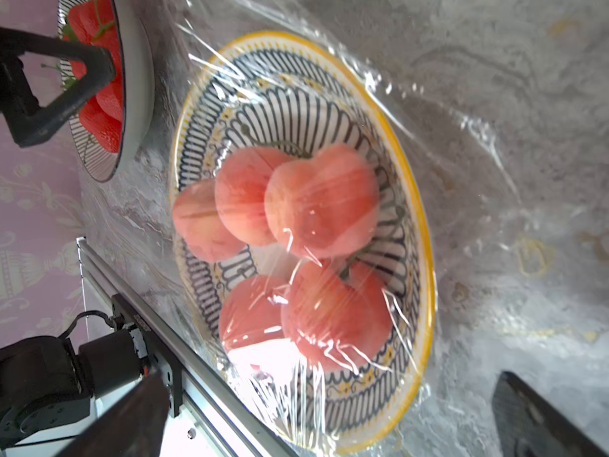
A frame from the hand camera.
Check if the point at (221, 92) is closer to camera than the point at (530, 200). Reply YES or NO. NO.
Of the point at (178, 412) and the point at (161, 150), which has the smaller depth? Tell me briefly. Looks like the point at (161, 150).
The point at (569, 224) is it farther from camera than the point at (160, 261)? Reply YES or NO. NO.
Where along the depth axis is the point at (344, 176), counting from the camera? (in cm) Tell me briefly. Somewhere near 13.2 centimetres.
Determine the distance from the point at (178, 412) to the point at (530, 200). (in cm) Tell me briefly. roughly 43.1 centimetres
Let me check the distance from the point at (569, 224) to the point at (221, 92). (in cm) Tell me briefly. 19.1 centimetres
